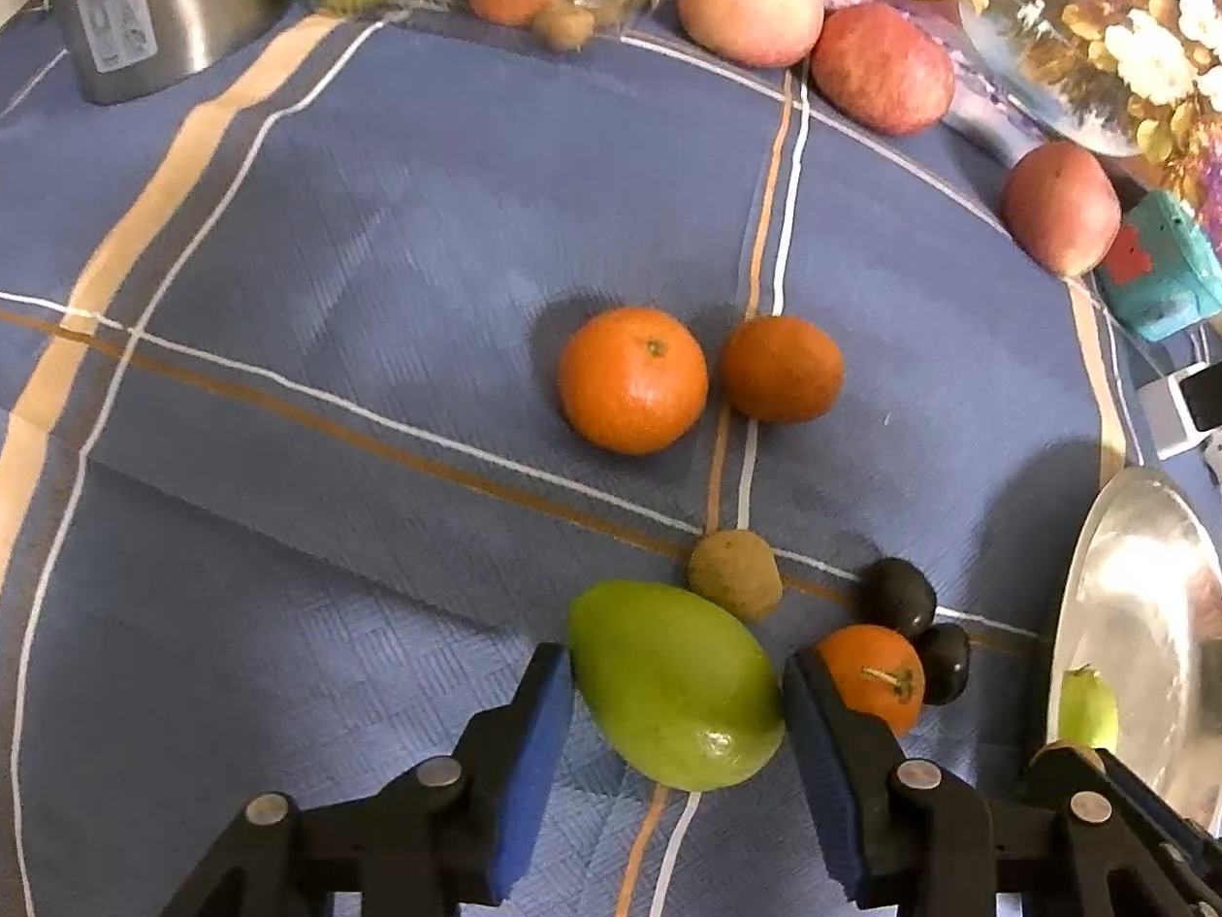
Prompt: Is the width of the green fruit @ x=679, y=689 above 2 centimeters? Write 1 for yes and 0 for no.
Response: 1

